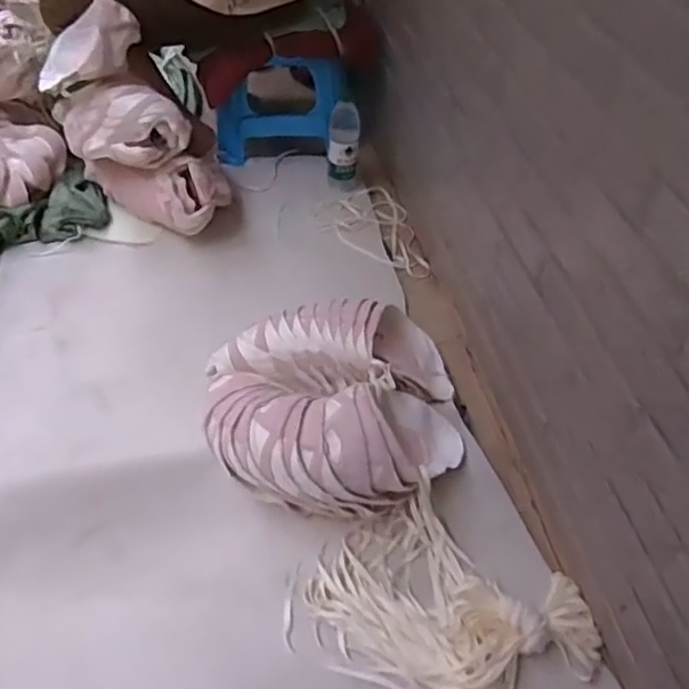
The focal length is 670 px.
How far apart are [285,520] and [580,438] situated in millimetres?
429

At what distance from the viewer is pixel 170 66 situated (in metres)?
1.819

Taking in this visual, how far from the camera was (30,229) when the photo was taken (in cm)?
138.3

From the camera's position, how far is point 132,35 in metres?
1.229

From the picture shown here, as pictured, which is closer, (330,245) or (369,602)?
(369,602)

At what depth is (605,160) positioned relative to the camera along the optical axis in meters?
0.708

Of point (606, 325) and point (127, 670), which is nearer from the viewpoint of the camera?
point (606, 325)

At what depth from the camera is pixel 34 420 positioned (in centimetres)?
109.6

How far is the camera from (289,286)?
134.3cm

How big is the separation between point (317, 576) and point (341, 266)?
25.11 inches

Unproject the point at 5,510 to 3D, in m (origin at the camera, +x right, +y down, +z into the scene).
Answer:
(-0.463, 0.227, 0.917)

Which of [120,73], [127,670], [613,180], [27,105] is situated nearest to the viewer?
[613,180]

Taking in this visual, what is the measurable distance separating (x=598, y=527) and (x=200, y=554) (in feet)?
1.793

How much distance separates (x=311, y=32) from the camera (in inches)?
54.88

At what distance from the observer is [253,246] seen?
142.2cm

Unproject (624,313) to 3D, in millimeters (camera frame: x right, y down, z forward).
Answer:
(295, -33, 707)

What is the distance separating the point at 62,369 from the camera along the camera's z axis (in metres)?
1.191

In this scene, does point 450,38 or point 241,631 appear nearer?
point 241,631

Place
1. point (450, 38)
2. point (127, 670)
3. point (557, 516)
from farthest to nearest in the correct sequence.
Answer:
point (450, 38) > point (557, 516) > point (127, 670)

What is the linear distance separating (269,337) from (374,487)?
0.291 metres

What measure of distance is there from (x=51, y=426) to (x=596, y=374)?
0.831m

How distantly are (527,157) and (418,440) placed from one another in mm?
430

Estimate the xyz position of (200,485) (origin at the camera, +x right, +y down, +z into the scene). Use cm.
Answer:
(-21.8, 21.2, 101.3)
